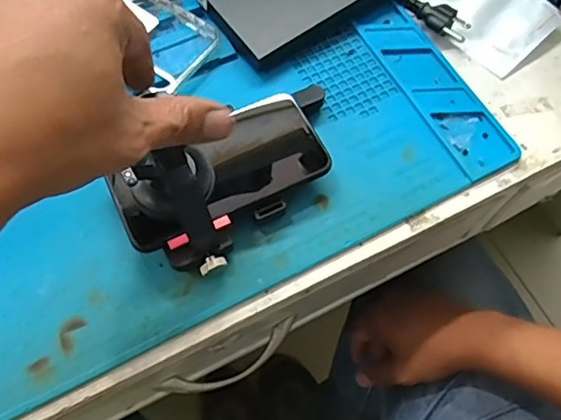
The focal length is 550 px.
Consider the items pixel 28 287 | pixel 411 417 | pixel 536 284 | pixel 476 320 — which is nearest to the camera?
pixel 28 287

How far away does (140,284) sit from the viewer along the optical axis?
1.230ft

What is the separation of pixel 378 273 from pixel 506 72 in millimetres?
204

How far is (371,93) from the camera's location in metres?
0.45

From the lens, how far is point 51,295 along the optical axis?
1.224 feet

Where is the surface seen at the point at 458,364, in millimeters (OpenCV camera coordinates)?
(159, 137, 504)

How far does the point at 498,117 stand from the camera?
441 mm

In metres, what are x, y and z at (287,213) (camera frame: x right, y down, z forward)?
(0.005, 0.003, 0.398)

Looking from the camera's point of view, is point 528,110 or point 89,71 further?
point 528,110

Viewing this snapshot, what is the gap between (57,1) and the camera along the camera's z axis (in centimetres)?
19.5

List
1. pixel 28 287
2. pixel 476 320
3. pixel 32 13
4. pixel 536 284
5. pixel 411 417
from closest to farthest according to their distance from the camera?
pixel 32 13 < pixel 28 287 < pixel 476 320 < pixel 411 417 < pixel 536 284

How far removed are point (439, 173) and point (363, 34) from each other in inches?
5.61

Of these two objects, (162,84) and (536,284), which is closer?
(162,84)

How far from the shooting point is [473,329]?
49.7 centimetres

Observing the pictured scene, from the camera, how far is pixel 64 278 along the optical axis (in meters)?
0.38

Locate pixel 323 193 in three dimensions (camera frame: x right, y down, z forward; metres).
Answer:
(0.031, -0.013, 0.407)

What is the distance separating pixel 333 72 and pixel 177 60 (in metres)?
0.13

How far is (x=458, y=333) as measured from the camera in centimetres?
50.3

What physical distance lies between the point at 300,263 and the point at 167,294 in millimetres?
92

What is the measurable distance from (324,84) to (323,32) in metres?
0.05

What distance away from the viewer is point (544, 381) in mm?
455

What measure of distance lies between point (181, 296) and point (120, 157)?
0.558 feet

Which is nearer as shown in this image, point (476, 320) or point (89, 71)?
point (89, 71)
